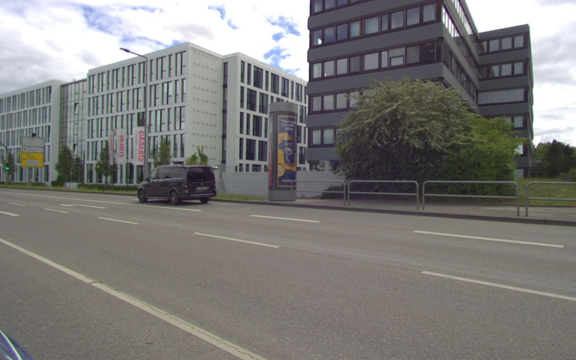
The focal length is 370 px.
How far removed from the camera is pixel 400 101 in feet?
50.3

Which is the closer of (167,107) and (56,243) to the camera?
(56,243)

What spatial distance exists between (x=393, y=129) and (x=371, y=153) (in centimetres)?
225

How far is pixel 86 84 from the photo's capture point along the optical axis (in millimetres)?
62023

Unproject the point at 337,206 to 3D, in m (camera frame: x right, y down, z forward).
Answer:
(2.00, 1.01, 14.65)

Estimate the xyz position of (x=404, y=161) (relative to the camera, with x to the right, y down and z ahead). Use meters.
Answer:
(6.00, -0.93, 18.58)

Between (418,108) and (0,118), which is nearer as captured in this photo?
(418,108)

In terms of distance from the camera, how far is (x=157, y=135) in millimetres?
51224

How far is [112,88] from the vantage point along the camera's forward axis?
5817cm

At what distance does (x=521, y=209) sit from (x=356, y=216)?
17.6 feet

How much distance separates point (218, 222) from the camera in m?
11.4

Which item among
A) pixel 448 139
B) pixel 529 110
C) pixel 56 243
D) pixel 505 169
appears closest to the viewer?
pixel 56 243

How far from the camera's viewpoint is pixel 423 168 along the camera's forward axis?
1667 cm

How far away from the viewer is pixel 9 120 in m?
79.8

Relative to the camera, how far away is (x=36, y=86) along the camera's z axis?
73.1 meters

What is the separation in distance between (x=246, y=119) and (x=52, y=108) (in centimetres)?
4037

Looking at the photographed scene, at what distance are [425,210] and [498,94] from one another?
1667 inches

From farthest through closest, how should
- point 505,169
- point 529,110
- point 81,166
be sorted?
point 81,166
point 529,110
point 505,169

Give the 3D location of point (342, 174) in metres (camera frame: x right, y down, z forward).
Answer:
(3.04, -0.31, 20.43)

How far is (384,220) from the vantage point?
10887 millimetres

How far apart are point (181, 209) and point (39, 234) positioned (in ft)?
21.0

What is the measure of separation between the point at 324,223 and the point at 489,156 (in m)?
7.99
